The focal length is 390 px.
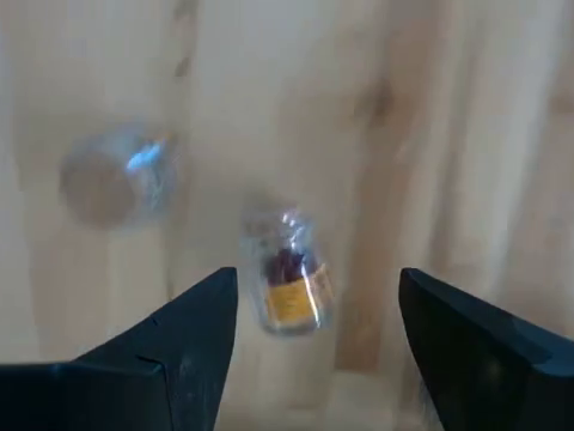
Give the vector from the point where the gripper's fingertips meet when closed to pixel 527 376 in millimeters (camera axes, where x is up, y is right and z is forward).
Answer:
(-5, 26, -51)

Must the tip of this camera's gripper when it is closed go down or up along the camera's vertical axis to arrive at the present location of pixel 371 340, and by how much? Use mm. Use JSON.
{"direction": "down", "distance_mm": 55}

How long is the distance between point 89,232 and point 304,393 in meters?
0.158

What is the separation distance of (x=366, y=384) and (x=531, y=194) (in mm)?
145

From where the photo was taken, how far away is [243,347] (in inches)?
9.06

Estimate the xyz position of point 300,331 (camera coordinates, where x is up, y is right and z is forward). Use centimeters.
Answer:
(-6.8, 0.8, 22.7)

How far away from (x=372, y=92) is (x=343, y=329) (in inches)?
5.22

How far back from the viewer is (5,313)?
223 mm

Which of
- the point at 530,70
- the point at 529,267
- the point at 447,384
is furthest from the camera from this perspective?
the point at 529,267

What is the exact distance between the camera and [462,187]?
0.672 feet

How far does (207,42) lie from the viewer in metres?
0.185

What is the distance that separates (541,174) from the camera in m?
0.203

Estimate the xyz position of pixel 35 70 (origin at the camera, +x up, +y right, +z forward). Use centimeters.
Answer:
(7.1, -12.3, 18.8)

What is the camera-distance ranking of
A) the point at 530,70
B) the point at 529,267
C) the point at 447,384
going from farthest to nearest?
the point at 529,267, the point at 530,70, the point at 447,384

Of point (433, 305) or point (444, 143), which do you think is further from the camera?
point (444, 143)

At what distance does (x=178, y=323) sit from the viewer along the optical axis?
0.232ft

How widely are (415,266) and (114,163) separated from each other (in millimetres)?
171

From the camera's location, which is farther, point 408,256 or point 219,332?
point 408,256

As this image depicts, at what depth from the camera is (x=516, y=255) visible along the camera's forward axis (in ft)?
0.708

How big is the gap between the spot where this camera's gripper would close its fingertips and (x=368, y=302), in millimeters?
123

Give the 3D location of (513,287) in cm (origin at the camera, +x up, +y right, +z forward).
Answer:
(-4.1, 13.0, 22.1)

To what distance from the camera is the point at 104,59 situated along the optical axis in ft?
0.613

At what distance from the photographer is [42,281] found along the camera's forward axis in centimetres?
21.8

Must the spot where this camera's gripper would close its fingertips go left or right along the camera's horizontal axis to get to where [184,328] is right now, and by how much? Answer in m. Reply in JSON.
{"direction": "left", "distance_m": 0.029}

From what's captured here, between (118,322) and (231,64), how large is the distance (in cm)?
15.8

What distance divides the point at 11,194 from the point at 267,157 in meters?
0.138

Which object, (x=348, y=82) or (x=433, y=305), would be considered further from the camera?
(x=348, y=82)
